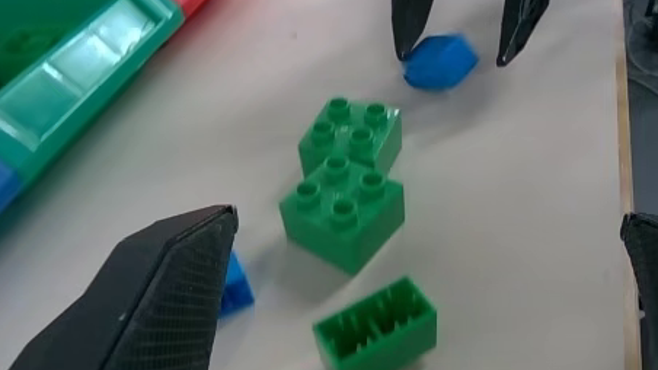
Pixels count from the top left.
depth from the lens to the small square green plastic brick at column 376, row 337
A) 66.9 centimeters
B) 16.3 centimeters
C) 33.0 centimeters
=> B)
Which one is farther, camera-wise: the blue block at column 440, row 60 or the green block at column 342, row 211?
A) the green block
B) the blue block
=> B)
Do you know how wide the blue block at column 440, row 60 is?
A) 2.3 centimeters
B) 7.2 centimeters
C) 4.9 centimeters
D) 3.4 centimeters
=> D)
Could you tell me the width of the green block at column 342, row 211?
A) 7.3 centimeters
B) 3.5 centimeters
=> B)
